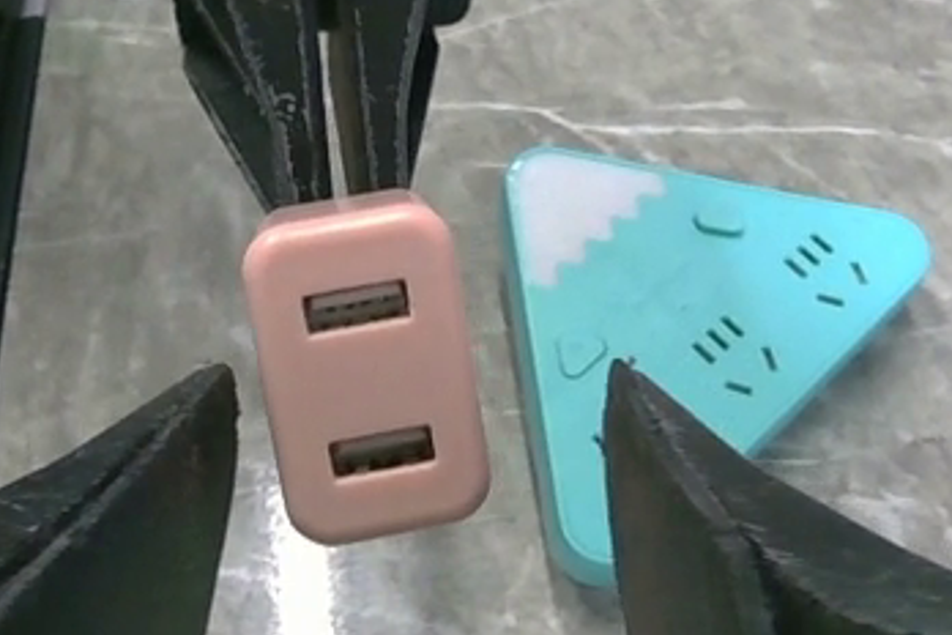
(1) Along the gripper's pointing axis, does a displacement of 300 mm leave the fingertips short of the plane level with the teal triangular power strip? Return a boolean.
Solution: False
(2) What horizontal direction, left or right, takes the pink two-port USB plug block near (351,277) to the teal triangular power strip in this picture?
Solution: Right.
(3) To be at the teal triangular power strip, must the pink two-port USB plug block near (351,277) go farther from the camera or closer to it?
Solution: Farther.
